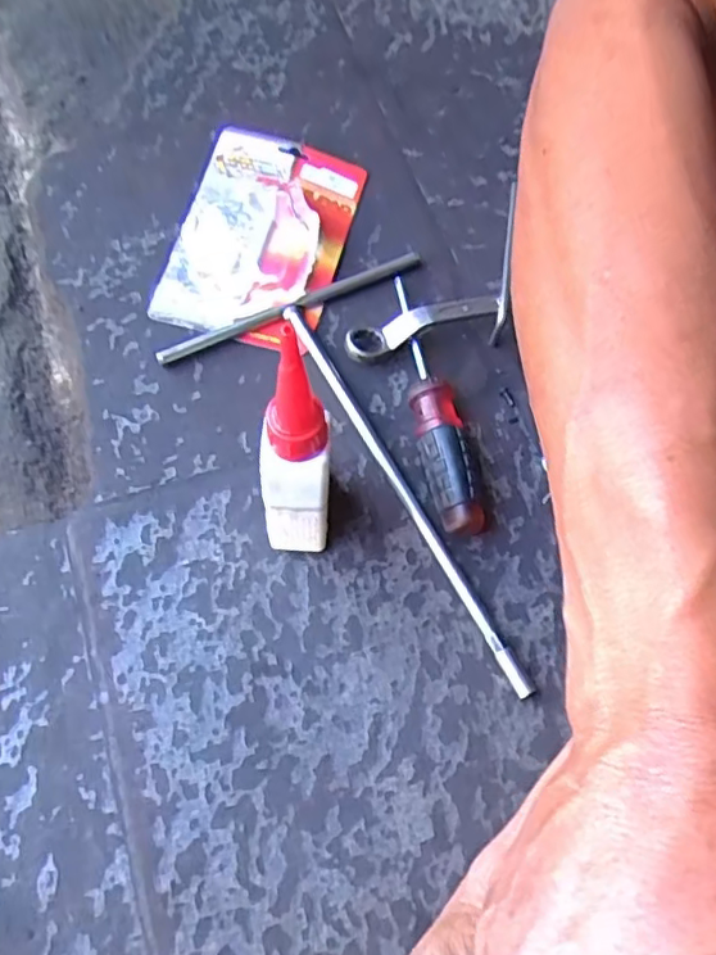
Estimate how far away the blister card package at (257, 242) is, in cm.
52.6
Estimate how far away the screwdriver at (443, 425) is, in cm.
46.9
